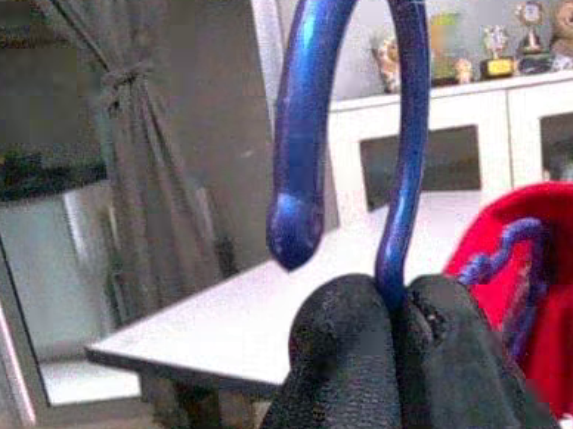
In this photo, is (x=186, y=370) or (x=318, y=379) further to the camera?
(x=186, y=370)

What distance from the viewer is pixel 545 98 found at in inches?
45.51

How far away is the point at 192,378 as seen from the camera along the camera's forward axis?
46.0 centimetres

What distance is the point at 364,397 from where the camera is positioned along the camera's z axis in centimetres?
6.4

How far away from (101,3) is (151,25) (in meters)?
0.111

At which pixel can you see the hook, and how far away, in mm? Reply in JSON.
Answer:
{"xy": [309, 70], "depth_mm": 68}

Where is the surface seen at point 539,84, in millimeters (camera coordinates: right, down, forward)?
(493, -253, 1152)

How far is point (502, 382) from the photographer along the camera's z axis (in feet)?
0.213

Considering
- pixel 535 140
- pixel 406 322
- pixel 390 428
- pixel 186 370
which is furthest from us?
pixel 535 140

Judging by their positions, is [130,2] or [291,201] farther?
[130,2]

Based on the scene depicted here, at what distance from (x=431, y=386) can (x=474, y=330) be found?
0.012 metres

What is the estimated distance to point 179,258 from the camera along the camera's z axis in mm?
1453

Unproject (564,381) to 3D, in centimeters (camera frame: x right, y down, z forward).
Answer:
(10.2, 6.1, 20.9)

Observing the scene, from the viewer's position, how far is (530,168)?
1183 millimetres

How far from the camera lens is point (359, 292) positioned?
84 mm

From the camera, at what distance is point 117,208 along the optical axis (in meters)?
1.453

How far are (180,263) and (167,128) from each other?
0.313 meters
